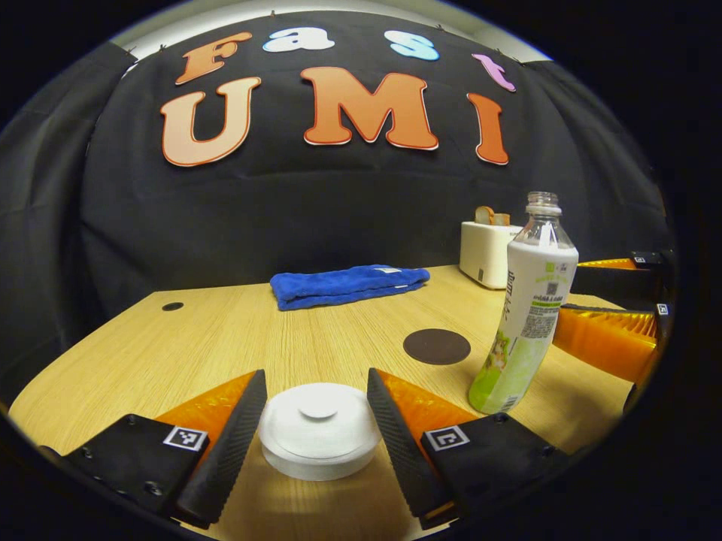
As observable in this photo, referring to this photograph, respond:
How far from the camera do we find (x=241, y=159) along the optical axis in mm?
516

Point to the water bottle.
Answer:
(526,308)

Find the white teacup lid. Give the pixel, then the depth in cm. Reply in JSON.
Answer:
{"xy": [319, 428], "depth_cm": 10.5}

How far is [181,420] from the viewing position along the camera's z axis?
5.8cm

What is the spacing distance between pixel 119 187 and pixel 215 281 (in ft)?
1.592

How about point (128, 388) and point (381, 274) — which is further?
point (381, 274)

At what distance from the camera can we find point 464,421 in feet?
0.249

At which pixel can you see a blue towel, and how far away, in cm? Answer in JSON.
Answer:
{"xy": [350, 285], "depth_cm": 53.8}

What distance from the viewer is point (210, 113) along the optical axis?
0.445 meters

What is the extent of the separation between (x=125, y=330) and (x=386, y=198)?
29.10 inches

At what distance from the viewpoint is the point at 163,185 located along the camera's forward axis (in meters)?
0.469

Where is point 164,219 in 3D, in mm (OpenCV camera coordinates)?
(-547, -172, 500)

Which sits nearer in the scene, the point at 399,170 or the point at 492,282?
the point at 492,282

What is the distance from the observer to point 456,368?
278 millimetres

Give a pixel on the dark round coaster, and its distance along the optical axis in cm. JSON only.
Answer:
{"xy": [436, 346], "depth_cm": 33.6}

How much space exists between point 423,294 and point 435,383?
318 millimetres

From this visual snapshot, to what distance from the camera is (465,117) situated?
0.577 meters

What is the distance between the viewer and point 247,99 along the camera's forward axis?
455 millimetres

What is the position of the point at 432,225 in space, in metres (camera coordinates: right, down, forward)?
(0.217, -0.153, 0.692)

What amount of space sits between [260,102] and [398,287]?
68.0 centimetres

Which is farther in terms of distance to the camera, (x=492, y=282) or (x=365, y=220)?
(x=365, y=220)
